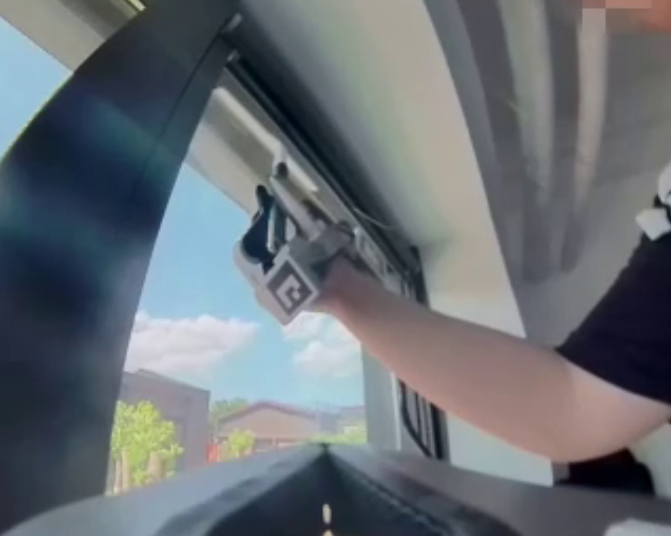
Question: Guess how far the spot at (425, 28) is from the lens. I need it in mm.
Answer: Roughly 491 mm

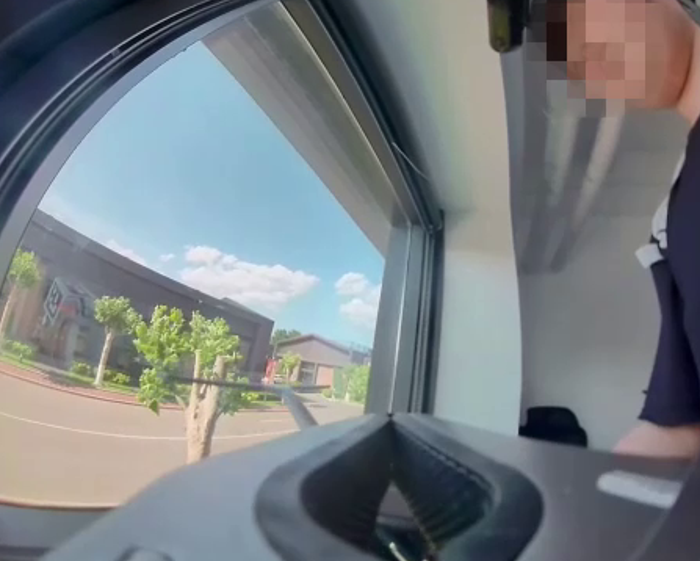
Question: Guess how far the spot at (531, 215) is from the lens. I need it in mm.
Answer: Roughly 992 mm

